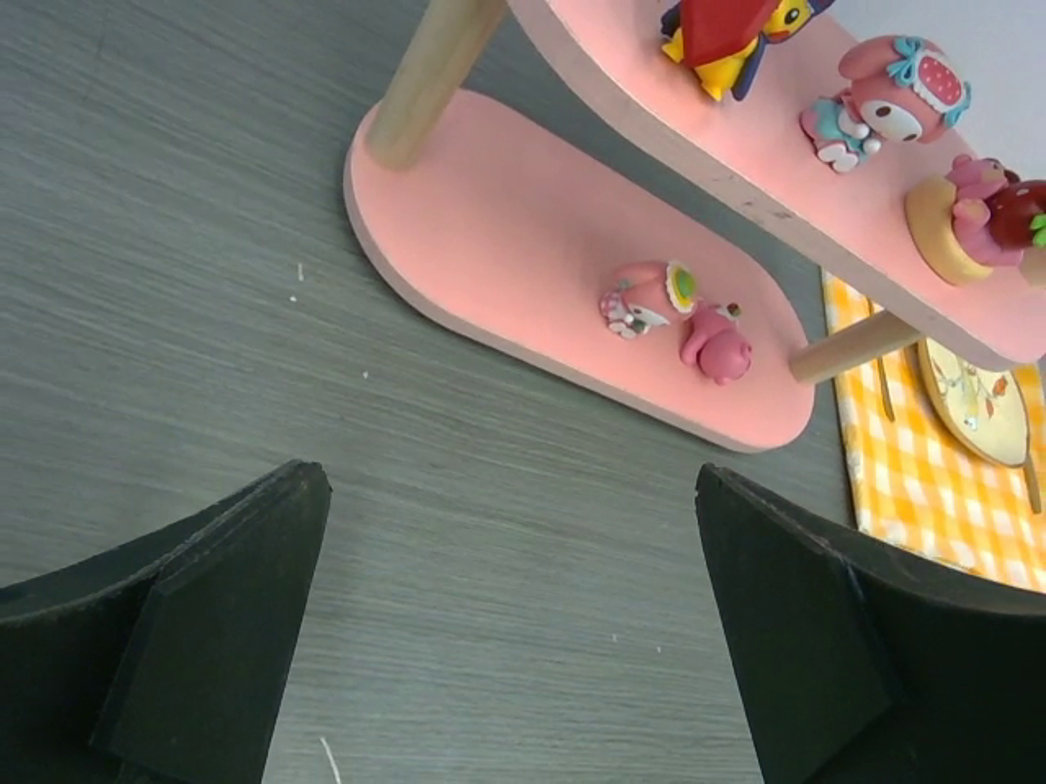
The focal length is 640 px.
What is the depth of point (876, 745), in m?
0.08
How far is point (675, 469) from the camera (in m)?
0.45
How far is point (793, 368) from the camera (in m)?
0.51
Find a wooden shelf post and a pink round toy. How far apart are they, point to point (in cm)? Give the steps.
Wooden shelf post: pixel (455, 28), depth ≈ 28.6 cm
Pink round toy: pixel (906, 93), depth ≈ 25.0 cm
Offset across the image ≈ 18.7 cm
Depth offset = 28.6 - 25.0 = 3.6 cm
Distance = √(offset across the image² + depth offset²) = √(18.7² + 3.6²) = 19.0 cm
